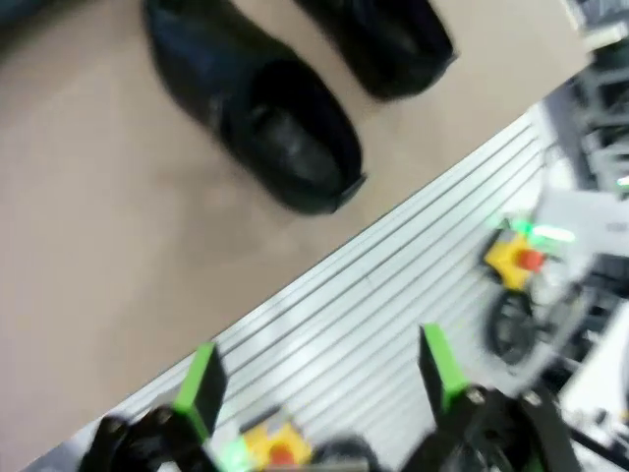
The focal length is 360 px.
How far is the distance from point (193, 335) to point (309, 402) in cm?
28.0

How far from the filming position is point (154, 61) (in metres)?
0.272

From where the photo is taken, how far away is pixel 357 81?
341 mm

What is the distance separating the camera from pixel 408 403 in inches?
23.10

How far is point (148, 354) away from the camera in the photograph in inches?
11.85

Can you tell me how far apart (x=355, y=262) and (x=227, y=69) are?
34.4cm

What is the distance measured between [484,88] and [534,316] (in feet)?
1.582

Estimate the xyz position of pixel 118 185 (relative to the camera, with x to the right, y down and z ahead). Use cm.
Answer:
(-17.4, -4.9, 27.8)

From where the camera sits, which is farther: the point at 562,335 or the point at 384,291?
the point at 562,335

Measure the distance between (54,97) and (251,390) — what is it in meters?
0.447

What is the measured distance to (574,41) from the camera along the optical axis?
1.557 ft

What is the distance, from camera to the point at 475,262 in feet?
1.945

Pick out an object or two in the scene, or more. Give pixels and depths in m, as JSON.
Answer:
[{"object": "ribbed panel", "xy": [393, 285], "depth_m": 0.541}]

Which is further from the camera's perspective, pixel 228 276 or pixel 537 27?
pixel 537 27

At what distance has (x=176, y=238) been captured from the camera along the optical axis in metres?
0.301

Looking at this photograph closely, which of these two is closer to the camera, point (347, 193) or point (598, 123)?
point (347, 193)

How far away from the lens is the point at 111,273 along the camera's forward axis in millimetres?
283

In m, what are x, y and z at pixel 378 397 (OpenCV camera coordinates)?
(0.106, 0.265, 0.562)
